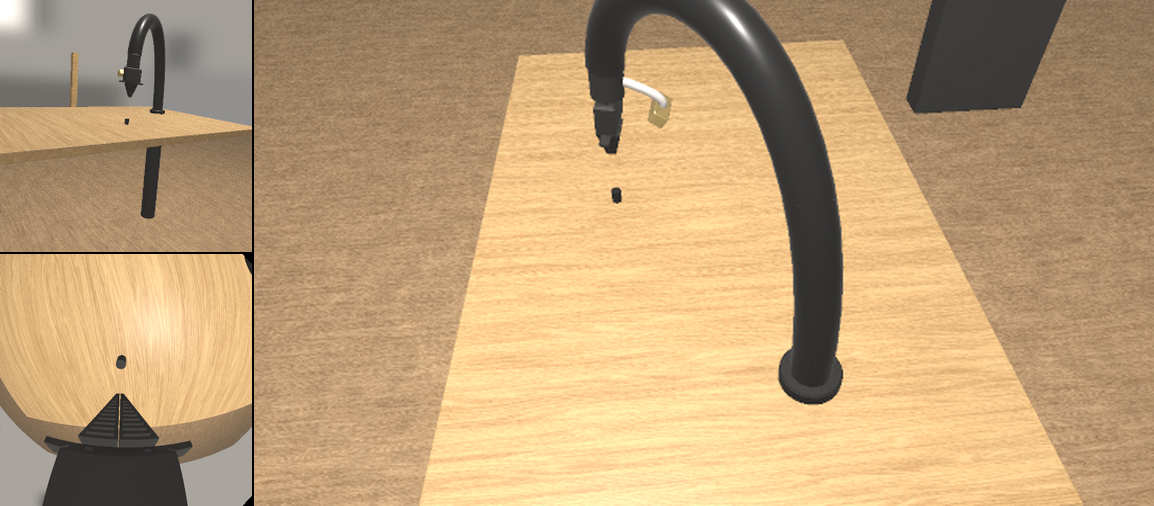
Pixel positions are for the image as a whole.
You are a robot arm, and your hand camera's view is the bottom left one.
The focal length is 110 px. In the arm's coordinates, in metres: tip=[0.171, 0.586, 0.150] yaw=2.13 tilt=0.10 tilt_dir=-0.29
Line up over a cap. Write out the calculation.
Cap: at (121, 362)
Spot straight below the gripper: (124, 363)
Offset right in the picture: about -0.006 m
Offset up in the picture: about 0.001 m
Picture right, in the arm's axes = (cos(yaw), sin(yaw)) = (cos(2.13), sin(2.13)) = (-0.531, 0.848)
Picture up, in the arm's axes = (-sin(yaw), cos(yaw)) = (-0.848, -0.531)
Move = offset right * picture right + offset up * picture up = -0.006 * (-0.531, 0.848) + 0.001 * (-0.848, -0.531) = (0.002, -0.006) m
Goal = tip + move = (0.171, 0.586) + (0.002, -0.006) = (0.173, 0.580) m
Distance to move = sqrt(0.002^2 + (-0.006)^2) = 0.006 m
Lined up to begin with (within 0.02 m)? 0.006 < 0.02, so yes
